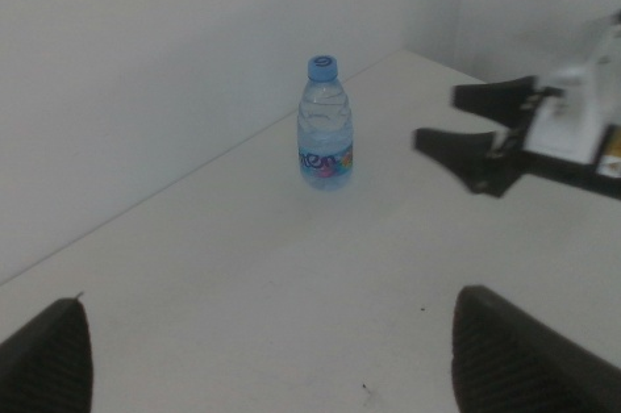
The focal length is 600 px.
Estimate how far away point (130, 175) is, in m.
0.73
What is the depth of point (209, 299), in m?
0.64
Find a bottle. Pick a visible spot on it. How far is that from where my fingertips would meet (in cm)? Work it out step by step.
Where the fingertips would meet: at (272, 338), depth ≈ 11.9 cm
Bottle: at (324, 117), depth ≈ 64.9 cm
Forward = object depth - fingertip depth = 64.9 - 11.9 = 53.0 cm
Right of the fingertips ≈ 7.5 cm
Down from the fingertips ≈ -10.3 cm
Distance = sqrt(forward^2 + right^2 + down^2) = sqrt(53.0^2 + 7.5^2 + (-10.3)^2) = 54.5 cm
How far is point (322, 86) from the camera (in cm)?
63.6
